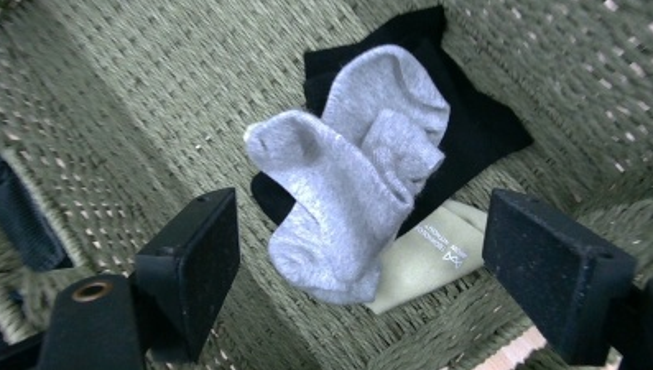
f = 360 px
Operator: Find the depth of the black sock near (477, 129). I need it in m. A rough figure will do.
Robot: Its depth is about 0.21 m.
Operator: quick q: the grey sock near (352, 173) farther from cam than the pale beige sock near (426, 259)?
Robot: No
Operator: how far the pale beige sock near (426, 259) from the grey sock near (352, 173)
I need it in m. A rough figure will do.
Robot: roughly 0.07 m
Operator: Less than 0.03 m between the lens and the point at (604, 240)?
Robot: No
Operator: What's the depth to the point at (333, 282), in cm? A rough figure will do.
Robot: Around 19 cm.
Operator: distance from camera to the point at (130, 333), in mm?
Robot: Approximately 53 mm.
